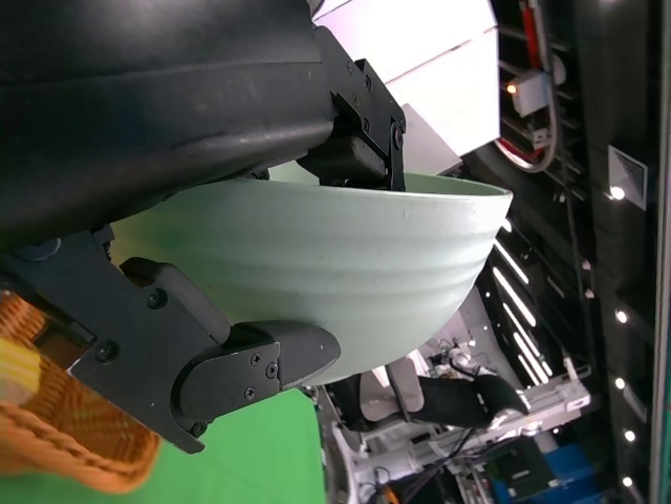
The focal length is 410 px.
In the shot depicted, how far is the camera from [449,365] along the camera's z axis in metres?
2.277

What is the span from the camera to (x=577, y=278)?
199.59 inches

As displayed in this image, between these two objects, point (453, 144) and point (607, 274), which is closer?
point (453, 144)

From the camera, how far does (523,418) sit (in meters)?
2.178

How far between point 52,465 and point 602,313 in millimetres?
5775

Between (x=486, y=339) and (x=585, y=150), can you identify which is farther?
(x=486, y=339)

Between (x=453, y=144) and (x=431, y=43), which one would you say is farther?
(x=453, y=144)

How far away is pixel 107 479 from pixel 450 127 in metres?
2.104

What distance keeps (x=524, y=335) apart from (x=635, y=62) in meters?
3.685

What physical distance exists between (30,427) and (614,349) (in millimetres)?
5911

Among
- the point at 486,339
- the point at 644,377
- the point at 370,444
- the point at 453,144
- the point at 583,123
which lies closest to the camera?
the point at 453,144

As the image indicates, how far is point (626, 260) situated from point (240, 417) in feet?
15.445

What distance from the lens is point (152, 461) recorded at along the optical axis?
273 mm

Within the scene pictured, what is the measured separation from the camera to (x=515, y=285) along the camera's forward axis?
578.7 cm

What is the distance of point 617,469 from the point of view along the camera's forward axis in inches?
207.53

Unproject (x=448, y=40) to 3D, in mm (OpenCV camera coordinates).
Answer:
(457, -915, 1755)

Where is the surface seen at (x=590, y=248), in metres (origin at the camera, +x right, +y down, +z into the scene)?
(2.849, -0.052, 4.659)

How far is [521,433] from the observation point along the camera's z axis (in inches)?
96.45

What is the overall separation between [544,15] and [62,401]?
174.00 inches

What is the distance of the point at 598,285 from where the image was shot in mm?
4721

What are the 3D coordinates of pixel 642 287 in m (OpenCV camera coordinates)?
(3.164, 0.362, 4.271)

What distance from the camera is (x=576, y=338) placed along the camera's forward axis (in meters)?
5.567

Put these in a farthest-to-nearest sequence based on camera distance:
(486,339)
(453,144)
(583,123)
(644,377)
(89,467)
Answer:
(486,339) → (644,377) → (583,123) → (453,144) → (89,467)
